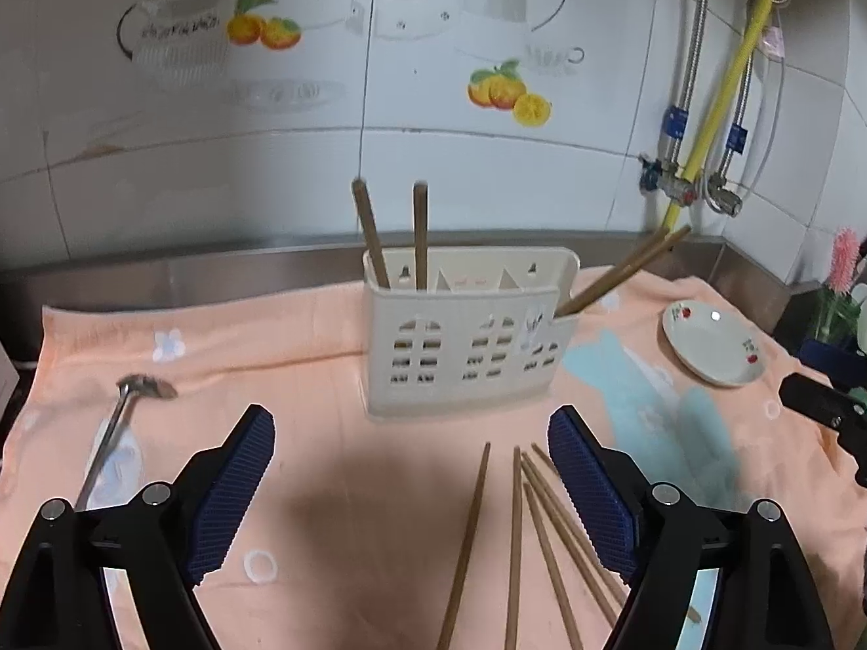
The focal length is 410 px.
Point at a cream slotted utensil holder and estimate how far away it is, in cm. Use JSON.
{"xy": [478, 338], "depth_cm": 31.5}
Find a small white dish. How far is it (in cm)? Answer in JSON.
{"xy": [707, 338], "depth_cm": 48.6}
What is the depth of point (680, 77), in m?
0.381
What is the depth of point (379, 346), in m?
0.307
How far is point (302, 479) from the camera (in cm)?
29.4
